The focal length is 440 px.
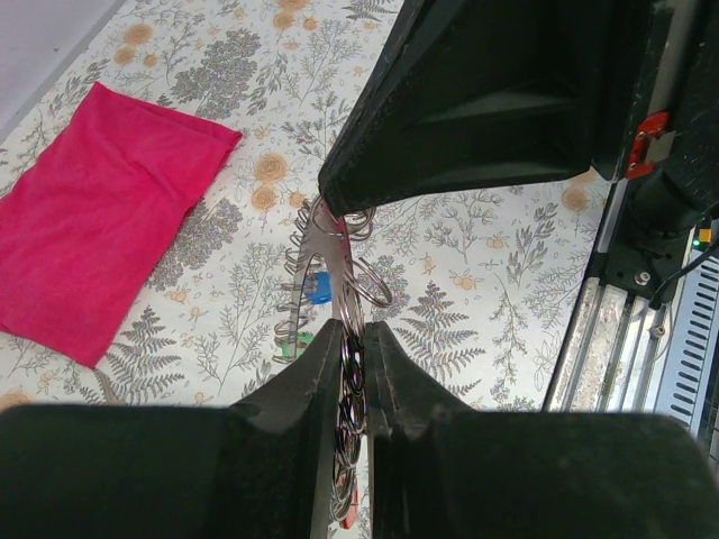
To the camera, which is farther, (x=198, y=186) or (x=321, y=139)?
(x=321, y=139)

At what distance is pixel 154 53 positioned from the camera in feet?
1.925

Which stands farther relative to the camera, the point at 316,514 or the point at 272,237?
the point at 272,237

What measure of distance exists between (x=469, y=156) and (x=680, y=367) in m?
0.412

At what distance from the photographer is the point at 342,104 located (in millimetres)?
543

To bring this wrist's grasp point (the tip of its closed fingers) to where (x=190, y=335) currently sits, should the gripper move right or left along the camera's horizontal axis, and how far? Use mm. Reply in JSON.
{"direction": "left", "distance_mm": 173}

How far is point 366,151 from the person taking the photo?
0.127m

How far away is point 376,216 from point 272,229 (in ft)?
0.384

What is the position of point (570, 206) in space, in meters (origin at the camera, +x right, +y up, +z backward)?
(0.231, 0.077, -0.483)

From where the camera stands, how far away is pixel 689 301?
439 millimetres

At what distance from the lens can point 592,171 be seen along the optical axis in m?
0.497

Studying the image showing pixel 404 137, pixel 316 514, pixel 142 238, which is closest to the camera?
pixel 316 514

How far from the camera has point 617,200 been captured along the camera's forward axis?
18.85 inches

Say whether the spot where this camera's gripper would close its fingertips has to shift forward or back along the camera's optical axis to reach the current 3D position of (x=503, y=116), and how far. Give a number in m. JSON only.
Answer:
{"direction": "back", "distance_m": 0.030}

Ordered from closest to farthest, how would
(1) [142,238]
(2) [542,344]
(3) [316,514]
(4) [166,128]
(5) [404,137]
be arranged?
(3) [316,514] → (5) [404,137] → (2) [542,344] → (1) [142,238] → (4) [166,128]

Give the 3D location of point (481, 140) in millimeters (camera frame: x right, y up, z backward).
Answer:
(36, 41, -132)

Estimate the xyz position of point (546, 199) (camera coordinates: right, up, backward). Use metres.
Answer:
(0.206, 0.085, -0.487)

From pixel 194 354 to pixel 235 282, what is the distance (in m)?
0.084

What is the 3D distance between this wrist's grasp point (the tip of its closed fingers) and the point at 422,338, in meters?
0.299

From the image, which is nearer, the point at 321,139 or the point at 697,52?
the point at 697,52

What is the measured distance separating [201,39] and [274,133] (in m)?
0.196

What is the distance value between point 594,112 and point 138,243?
0.465 metres

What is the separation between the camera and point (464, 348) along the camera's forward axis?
433mm

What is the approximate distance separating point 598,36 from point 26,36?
0.711 meters

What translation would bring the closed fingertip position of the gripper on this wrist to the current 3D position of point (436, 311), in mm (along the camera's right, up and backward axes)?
(79, -18, -298)

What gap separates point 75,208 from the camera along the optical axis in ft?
1.593

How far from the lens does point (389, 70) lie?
4.68 inches
